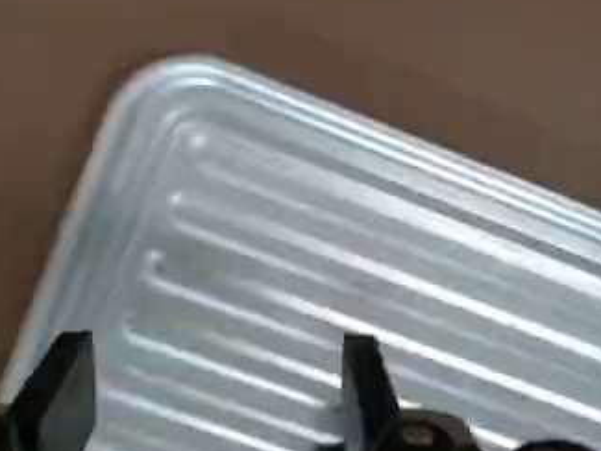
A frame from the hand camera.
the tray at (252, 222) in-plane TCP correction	Right 5 mm / up 12 mm
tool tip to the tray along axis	75 mm
